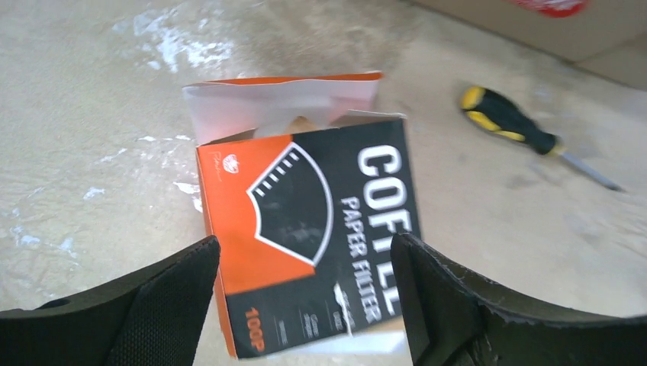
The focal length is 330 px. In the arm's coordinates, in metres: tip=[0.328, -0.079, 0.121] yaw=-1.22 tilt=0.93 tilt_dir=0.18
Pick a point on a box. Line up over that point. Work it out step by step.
Box: pixel (308, 194)
Where the gripper would land: (294, 232)
Gap right in the image: about 0.008 m
Gap up in the image: about 0.023 m
Image right, in the arm's axes = (cos(yaw), sin(yaw)) = (cos(-1.22), sin(-1.22)) = (0.344, -0.939)
Image up, in the arm's axes = (-sin(yaw), cos(yaw)) = (0.939, 0.344)
Move = gap right * image right + gap up * image up = 0.008 * (0.344, -0.939) + 0.023 * (0.939, 0.344) = (0.024, 0.000) m
Goal = tip + move = (0.328, -0.079) + (0.024, 0.000) = (0.352, -0.079) m
Distance to move = sqrt(0.024^2 + 0.000^2) = 0.024 m
Lined up to begin with (within 0.02 m)? 0.024 >= 0.02, so no
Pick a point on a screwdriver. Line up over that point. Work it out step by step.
Screwdriver: pixel (490, 110)
Where the gripper would land: (294, 232)
Gap right in the image: about 0.162 m
Gap up in the image: about 0.095 m
Image right, in the arm's axes = (cos(yaw), sin(yaw)) = (cos(-1.22), sin(-1.22)) = (0.344, -0.939)
Image up, in the arm's axes = (-sin(yaw), cos(yaw)) = (0.939, 0.344)
Move = gap right * image right + gap up * image up = 0.162 * (0.344, -0.939) + 0.095 * (0.939, 0.344) = (0.145, -0.119) m
Goal = tip + move = (0.328, -0.079) + (0.145, -0.119) = (0.473, -0.198) m
Distance to move = sqrt(0.145^2 + (-0.119)^2) = 0.188 m
Lined up to begin with (within 0.02 m)? 0.188 >= 0.02, so no
